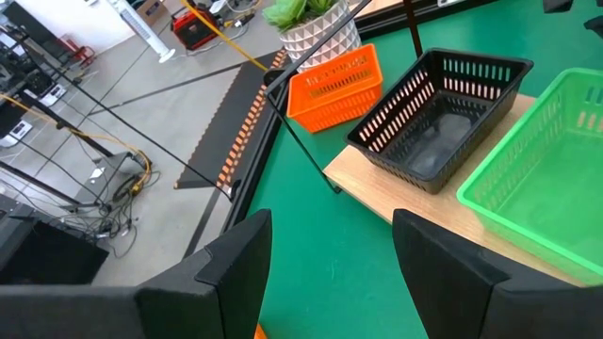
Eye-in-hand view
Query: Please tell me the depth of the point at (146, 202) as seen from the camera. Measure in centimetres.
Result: 251.9 centimetres
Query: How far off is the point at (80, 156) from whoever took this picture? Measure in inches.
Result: 133.5 inches
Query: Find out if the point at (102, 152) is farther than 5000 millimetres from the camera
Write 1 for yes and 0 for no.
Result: 0
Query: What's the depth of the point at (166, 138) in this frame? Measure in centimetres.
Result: 294.5 centimetres
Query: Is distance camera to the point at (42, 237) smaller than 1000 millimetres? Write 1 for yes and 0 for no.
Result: 0
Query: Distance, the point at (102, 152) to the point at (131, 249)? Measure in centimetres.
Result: 135.5 centimetres
